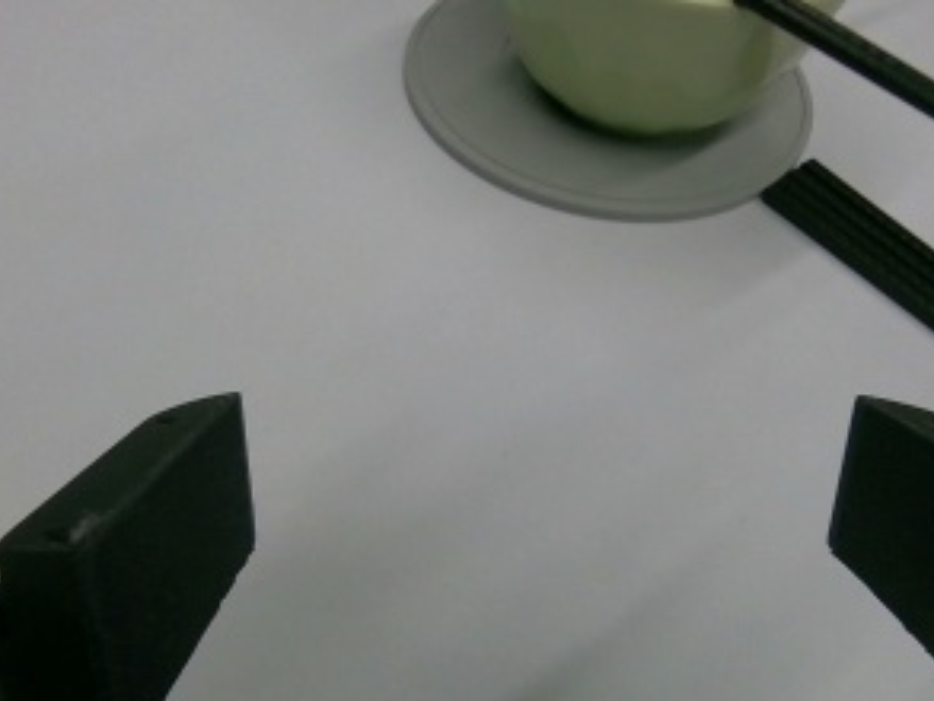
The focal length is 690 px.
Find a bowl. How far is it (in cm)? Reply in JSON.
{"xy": [642, 62], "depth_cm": 20.1}
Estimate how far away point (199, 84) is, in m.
0.26
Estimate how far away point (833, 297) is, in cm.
21.9
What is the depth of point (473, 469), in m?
0.18
